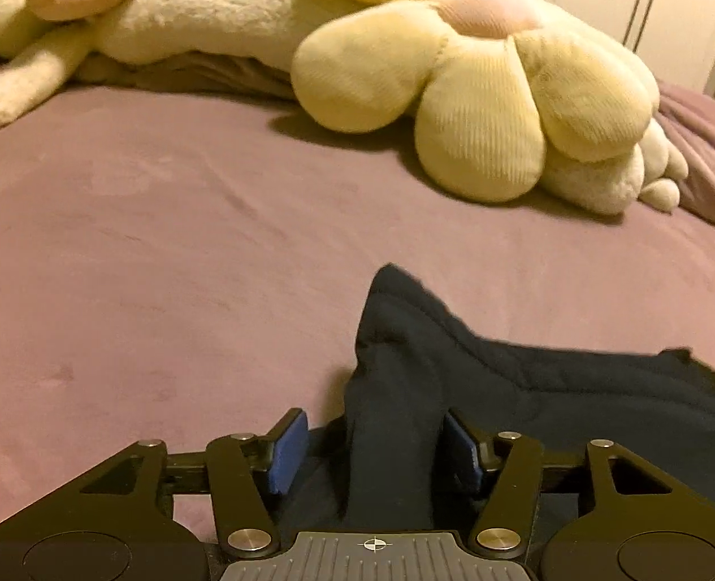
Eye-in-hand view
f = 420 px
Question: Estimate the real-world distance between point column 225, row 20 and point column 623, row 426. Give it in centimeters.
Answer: 65.9 cm

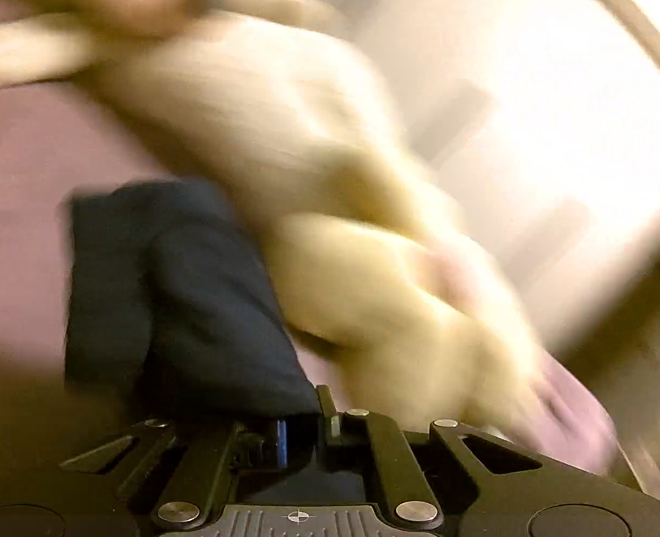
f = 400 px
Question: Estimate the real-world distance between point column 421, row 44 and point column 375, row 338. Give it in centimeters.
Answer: 189.3 cm

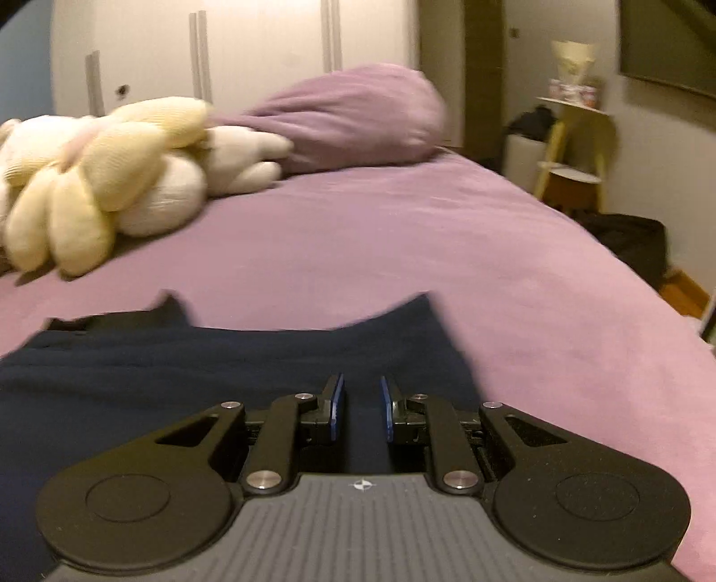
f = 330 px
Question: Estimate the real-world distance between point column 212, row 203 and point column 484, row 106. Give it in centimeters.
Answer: 314.0 cm

